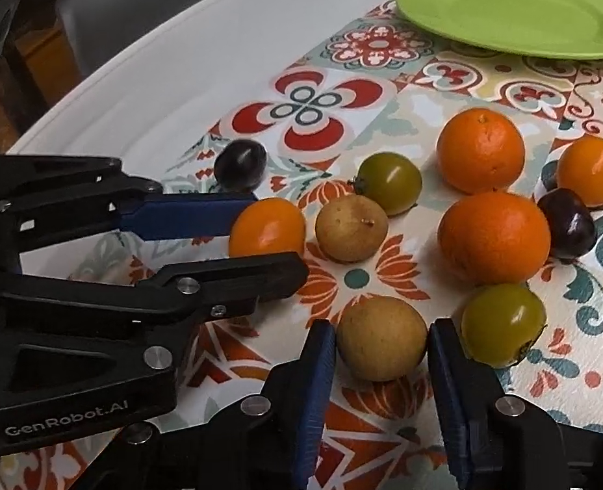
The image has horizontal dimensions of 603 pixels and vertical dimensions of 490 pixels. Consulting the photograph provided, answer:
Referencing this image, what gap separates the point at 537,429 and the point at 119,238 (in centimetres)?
21.5

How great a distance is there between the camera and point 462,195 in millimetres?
166

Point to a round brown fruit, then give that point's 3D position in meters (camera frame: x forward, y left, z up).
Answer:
[381,340], at (0.106, -0.021, -0.026)

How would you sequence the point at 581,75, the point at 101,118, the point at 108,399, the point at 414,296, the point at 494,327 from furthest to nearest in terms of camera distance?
the point at 101,118
the point at 581,75
the point at 414,296
the point at 494,327
the point at 108,399

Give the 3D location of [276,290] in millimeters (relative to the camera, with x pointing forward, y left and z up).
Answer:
(139, 9, -16)

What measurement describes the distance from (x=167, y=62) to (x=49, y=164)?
0.27 meters

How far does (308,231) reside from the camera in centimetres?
17.8

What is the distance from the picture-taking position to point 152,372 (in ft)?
0.27

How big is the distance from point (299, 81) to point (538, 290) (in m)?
0.21

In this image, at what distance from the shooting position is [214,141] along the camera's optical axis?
24.4 centimetres

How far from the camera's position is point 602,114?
6.87 inches

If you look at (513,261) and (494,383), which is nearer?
(494,383)

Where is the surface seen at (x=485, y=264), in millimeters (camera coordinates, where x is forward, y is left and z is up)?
(116, -57, -7)

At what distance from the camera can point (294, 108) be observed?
0.795 feet

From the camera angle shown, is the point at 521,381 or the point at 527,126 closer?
the point at 521,381

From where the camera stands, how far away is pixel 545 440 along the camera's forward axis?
5.5 centimetres

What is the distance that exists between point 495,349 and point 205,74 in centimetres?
30.4

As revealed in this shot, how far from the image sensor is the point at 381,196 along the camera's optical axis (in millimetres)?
158
